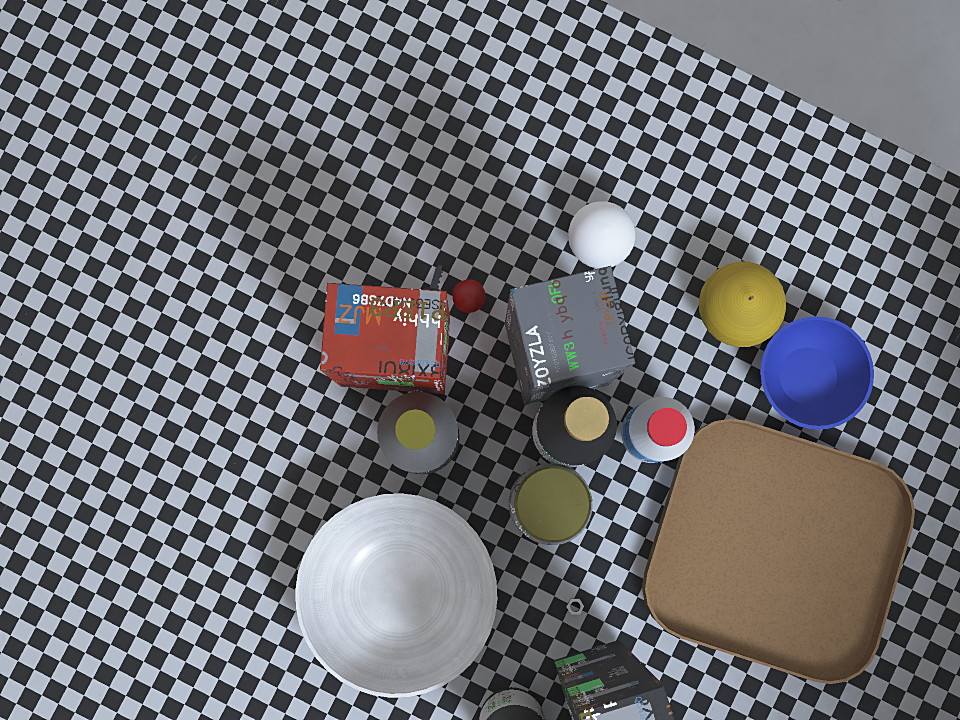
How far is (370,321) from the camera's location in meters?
1.038

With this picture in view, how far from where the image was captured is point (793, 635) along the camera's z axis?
1.174 metres

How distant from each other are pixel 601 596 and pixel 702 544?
0.316 ft

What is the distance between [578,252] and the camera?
46.00 inches

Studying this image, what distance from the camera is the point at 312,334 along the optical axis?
1200mm

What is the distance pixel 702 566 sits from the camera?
1.179m

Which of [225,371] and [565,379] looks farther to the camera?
[225,371]

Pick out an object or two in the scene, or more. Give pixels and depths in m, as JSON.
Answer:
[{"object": "jar", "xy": [550, 504], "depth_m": 1.077}, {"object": "ball", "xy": [601, 234], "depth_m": 1.152}]

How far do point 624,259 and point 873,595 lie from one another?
0.353 m

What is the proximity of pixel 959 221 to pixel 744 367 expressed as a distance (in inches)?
8.98

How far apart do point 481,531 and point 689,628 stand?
19.3 cm

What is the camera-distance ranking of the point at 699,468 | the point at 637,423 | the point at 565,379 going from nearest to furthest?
the point at 565,379 < the point at 637,423 < the point at 699,468

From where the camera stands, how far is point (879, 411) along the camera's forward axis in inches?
47.05

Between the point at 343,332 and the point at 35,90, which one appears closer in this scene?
the point at 343,332

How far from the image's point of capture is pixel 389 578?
3.859 feet

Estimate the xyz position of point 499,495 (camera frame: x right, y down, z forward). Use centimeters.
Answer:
(1.7, 11.5, 118.7)

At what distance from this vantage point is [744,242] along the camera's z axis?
1209mm

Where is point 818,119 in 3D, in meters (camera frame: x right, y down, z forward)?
(0.296, -0.210, 1.219)
